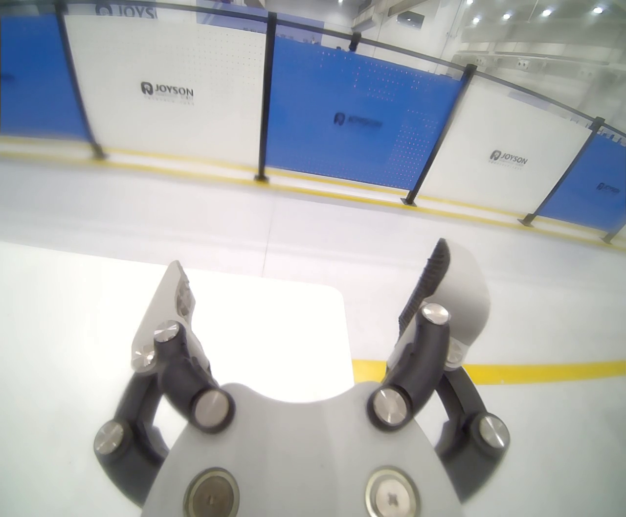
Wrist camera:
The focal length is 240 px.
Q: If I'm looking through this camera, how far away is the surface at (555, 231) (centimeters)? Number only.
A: 232.5
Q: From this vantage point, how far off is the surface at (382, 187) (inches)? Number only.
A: 86.9
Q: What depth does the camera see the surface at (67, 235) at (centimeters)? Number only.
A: 127.0
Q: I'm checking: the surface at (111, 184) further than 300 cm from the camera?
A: No
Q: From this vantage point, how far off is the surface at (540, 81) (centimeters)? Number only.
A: 170.5
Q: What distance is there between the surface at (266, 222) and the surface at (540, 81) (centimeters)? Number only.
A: 246.6
